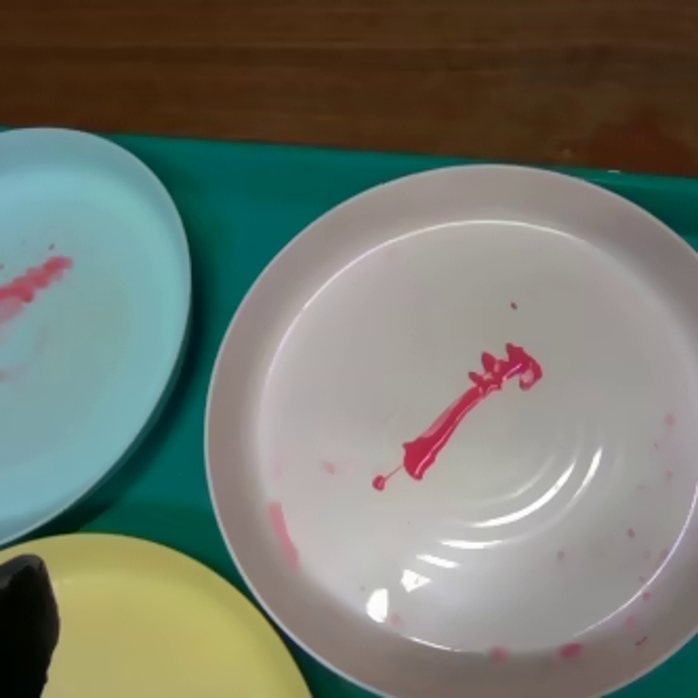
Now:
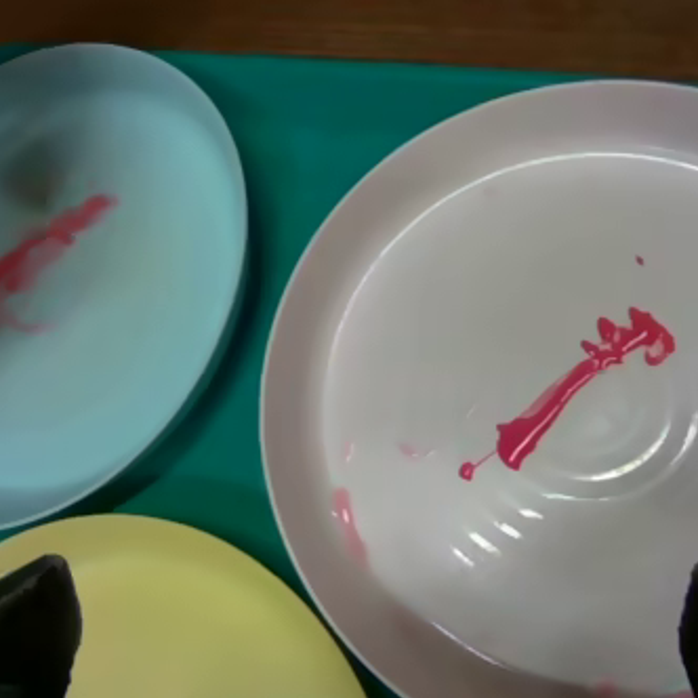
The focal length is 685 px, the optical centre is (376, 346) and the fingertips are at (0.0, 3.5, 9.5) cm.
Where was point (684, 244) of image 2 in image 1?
[547, 293]
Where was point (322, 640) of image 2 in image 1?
[265, 632]
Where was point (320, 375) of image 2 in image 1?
[256, 406]
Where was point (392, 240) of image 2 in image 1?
[314, 293]
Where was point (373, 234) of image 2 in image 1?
[299, 288]
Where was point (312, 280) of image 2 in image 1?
[248, 326]
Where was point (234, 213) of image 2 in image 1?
[179, 271]
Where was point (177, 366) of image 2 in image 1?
[127, 404]
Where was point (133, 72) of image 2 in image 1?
[87, 152]
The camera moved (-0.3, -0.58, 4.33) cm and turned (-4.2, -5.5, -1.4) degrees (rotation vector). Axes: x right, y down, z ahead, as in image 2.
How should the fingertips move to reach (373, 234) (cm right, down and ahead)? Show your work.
In image 1: (299, 288)
Lens distortion: small
Without the rotation = (299, 288) rotated by (4.2, 5.5, 1.4) degrees = (367, 236)
Parallax in x = 367 − 373 = -6 px, too small to triangulate
Estimated depth ≈ 21.6 cm
Right of the camera = (x − centre x) × depth / focal length = (373 − 376) × 21.6 / 685 = -0.1 cm
Down from the camera = (y − centre y) × depth / focal length = (234 − 346) × 21.6 / 685 = -3.5 cm
From the fingertips = (right, down, depth) − fingertips = (-0.1, -3.5, 21.6) − (0.0, 3.5, 9.5) = (-0.1, -7.0, 12.1) cm
Would the fingertips close on that exact spot? no
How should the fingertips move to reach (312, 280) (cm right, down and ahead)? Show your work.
In image 1: (248, 326)
Lens distortion: small
Without the rotation = (248, 326) rotated by (4.2, 5.5, 1.4) degrees = (316, 274)
Parallax in y = 274 − 280 = -6 px, too small to triangulate
Estimated depth ≈ 21.2 cm
Right of the camera = (x − centre x) × depth / focal length = (312 − 376) × 21.2 / 685 = -2.0 cm
Down from the camera = (y − centre y) × depth / focal length = (280 − 346) × 21.2 / 685 = -2.0 cm
From the fingertips = (right, down, depth) − fingertips = (-2.0, -2.0, 21.2) − (0.0, 3.5, 9.5) = (-2.0, -5.5, 11.7) cm
Would the fingertips close on that exact spot? no
